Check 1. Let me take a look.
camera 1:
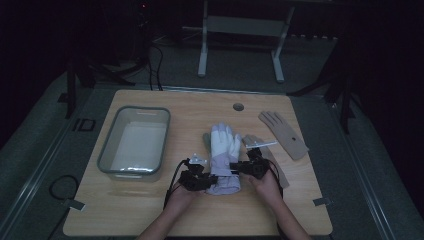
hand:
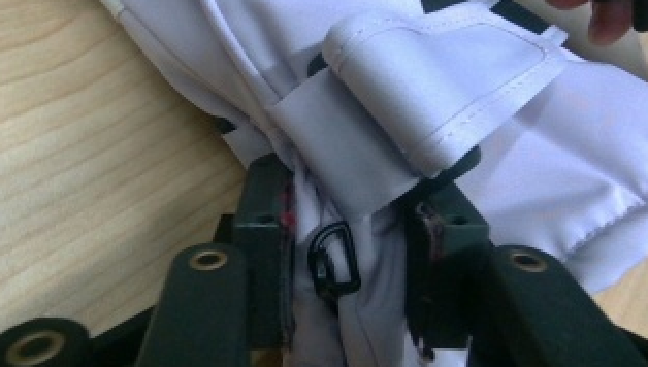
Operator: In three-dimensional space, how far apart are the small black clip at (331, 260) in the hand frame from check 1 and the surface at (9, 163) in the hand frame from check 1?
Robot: From the small black clip at (331, 260) in the hand frame from check 1 to the surface at (9, 163) in the hand frame from check 1 it is 8.0 centimetres.
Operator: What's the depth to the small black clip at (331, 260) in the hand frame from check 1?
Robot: The camera sees the small black clip at (331, 260) in the hand frame from check 1 at a depth of 9.0 centimetres.
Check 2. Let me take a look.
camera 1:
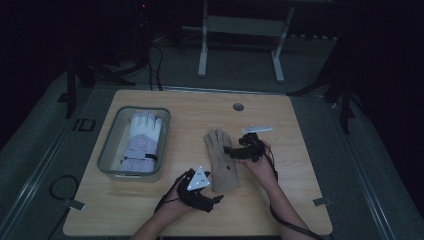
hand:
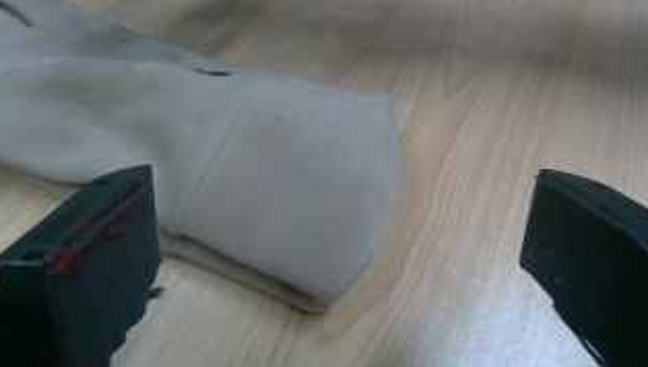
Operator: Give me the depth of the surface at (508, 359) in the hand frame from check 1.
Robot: The range from the camera to the surface at (508, 359) in the hand frame from check 1 is 6.7 centimetres.
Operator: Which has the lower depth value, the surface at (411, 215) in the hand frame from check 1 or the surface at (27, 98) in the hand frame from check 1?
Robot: Of the surface at (411, 215) in the hand frame from check 1 and the surface at (27, 98) in the hand frame from check 1, nearest the camera position is the surface at (411, 215) in the hand frame from check 1.
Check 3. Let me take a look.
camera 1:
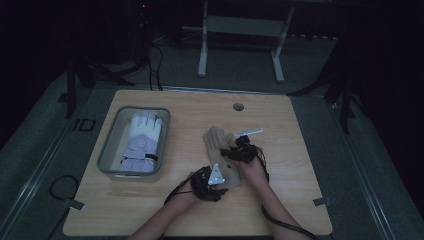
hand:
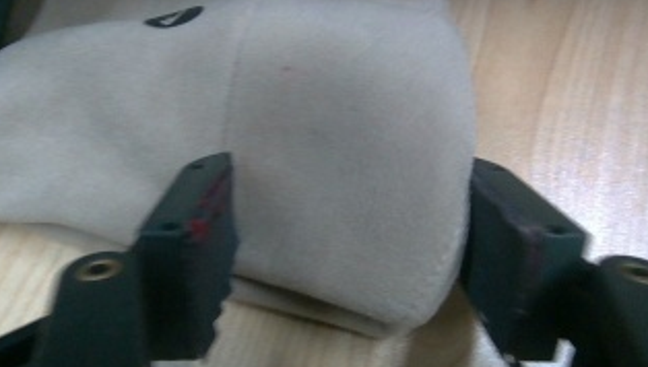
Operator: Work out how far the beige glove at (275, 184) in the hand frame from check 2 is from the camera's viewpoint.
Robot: Along the camera's viewing axis, the beige glove at (275, 184) in the hand frame from check 2 is 14.3 centimetres out.
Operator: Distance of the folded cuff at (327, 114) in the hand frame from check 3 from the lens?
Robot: Seen from the camera, the folded cuff at (327, 114) in the hand frame from check 3 lies at a depth of 9.0 centimetres.
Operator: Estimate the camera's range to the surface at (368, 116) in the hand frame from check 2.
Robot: Seen from the camera, the surface at (368, 116) in the hand frame from check 2 lies at a depth of 15.7 centimetres.
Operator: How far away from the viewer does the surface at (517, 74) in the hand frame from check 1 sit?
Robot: The estimated depth of the surface at (517, 74) in the hand frame from check 1 from the camera is 8.4 centimetres.
